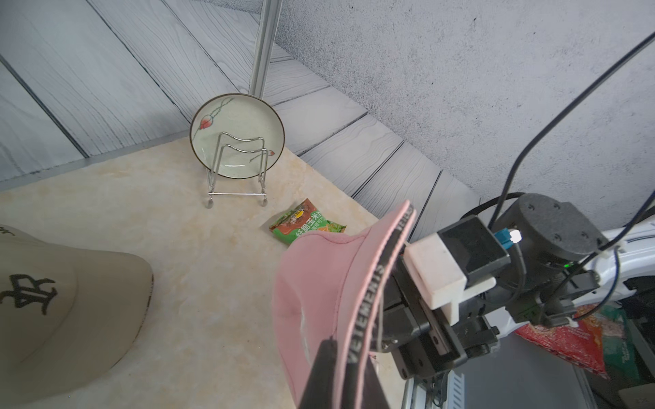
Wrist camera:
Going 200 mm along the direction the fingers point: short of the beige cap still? no
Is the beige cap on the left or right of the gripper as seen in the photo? left
